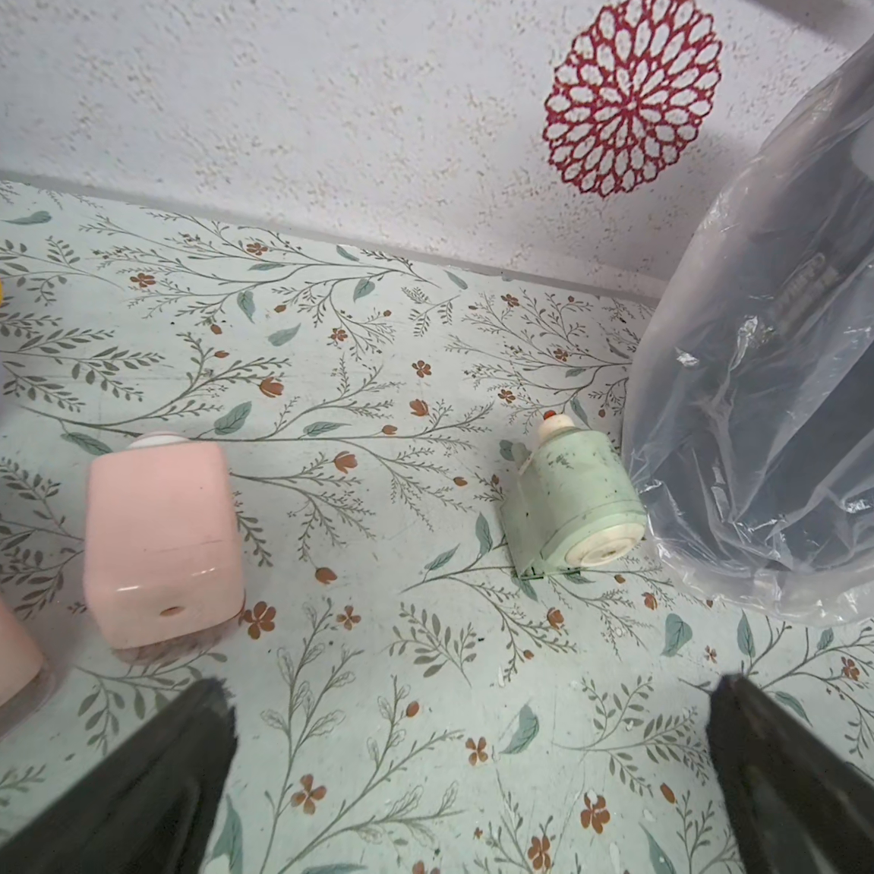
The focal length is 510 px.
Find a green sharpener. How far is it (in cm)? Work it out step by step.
Position in the image: (572, 515)
Edge pixels: (545, 419), (586, 568)
Apparent size = √((586 - 545)² + (568 - 419)²) = 155 px
Real size ≈ 8.7 cm
Distance from the camera = focal length × real size / apparent size = 510 × 8.7 / 155 = 28.6 cm
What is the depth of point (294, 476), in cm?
31.8
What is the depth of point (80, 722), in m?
0.22
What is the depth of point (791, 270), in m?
0.27
